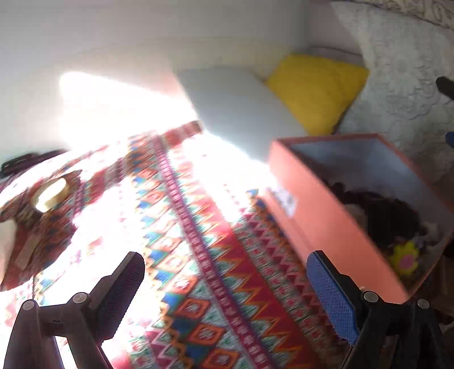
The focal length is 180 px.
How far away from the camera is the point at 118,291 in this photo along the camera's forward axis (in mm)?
66

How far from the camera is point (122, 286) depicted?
2.79 inches

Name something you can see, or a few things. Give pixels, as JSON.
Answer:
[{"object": "orange box", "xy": [326, 222]}, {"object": "white block", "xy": [235, 110]}, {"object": "patterned tablecloth", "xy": [198, 255]}, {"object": "yellow flower toy", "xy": [405, 258]}, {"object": "yellow cushion", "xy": [315, 91]}]

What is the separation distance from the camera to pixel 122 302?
2.59 inches

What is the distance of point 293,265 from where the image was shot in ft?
0.894

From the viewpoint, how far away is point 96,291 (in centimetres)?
5.7

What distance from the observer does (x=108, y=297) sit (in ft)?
0.189

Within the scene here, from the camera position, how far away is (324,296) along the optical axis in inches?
2.82

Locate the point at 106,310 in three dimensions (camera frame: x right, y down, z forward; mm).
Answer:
(-54, 56, 53)

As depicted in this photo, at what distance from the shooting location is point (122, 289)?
69 millimetres
